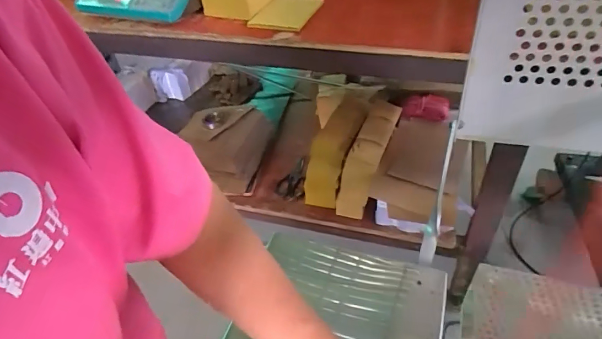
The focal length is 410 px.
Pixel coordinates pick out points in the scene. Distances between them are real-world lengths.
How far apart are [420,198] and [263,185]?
19.31 inches

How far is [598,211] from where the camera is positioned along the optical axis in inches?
57.43

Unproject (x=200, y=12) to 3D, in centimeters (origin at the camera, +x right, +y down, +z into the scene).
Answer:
(-22.1, -34.4, 89.5)

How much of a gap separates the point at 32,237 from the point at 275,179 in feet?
3.453

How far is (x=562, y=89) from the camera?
0.561 m

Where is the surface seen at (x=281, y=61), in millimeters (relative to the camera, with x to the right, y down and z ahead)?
(-39, -224, 841)

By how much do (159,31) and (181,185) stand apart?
0.659 m

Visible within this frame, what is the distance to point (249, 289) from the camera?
34.6 cm

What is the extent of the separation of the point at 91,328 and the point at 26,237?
77 millimetres

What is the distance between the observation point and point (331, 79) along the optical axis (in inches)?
53.85

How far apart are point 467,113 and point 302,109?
3.013 feet

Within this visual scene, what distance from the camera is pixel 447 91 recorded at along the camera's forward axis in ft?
3.745

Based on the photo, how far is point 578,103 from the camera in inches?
22.22

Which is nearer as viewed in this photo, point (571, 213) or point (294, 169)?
point (294, 169)

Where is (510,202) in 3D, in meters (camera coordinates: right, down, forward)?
(0.798, 0.125, 1.549)

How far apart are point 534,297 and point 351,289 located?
0.428 meters

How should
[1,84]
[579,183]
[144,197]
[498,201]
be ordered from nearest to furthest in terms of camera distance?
[1,84]
[144,197]
[498,201]
[579,183]

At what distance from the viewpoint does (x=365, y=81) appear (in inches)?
49.47

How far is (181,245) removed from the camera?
0.326 metres

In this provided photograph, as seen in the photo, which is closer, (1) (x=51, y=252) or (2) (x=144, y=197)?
(1) (x=51, y=252)

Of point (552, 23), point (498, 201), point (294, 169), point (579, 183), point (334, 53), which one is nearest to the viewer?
point (552, 23)

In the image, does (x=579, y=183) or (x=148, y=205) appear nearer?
(x=148, y=205)

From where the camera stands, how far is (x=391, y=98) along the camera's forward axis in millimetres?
1219
